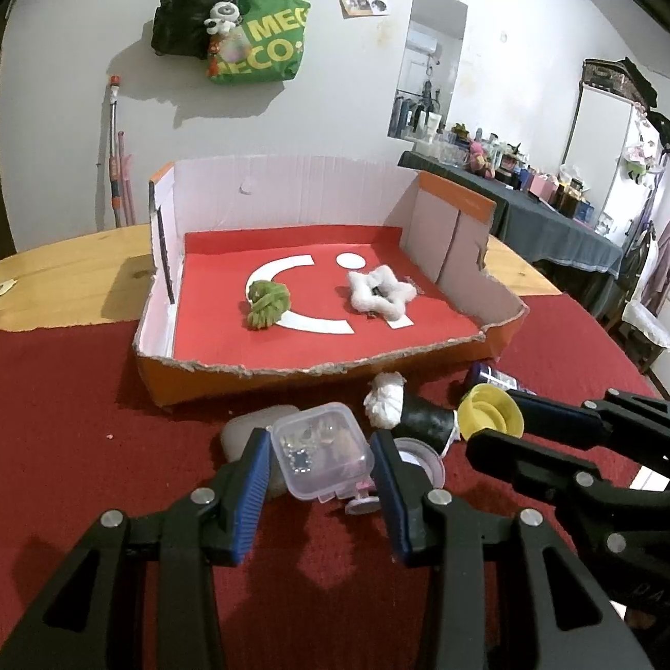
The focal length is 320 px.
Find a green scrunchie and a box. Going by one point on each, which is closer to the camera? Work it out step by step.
Green scrunchie: at (269, 299), depth ≈ 22.7 cm
Box: at (232, 219), depth ≈ 30.3 cm
Depths: 22.7 < 30.3
Closer: green scrunchie
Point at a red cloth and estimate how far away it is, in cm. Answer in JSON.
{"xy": [52, 422], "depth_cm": 15.4}
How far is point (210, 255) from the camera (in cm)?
31.3
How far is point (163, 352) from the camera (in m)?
0.20
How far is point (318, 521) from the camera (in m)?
0.14
